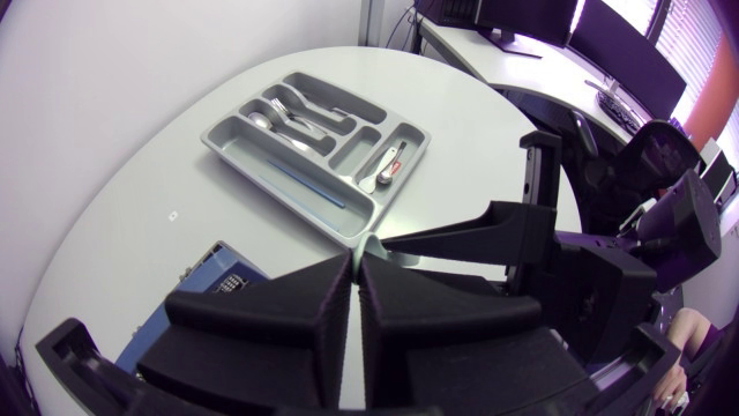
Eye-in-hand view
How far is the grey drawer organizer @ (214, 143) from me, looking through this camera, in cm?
45.3 cm.

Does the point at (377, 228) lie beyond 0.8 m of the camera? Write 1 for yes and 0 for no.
0

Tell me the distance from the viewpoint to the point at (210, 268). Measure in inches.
5.8 in.

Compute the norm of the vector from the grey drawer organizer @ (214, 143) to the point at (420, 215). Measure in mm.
410 mm.

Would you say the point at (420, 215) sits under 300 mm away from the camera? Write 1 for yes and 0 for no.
0

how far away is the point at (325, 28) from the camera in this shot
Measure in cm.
89.2 cm.

